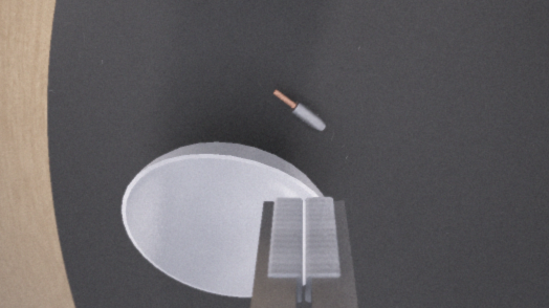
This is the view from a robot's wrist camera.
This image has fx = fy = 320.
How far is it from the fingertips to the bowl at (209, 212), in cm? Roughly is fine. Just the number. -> 18
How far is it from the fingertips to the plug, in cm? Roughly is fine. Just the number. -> 11
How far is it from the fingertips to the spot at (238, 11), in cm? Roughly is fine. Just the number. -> 14
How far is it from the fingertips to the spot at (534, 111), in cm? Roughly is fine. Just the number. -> 24
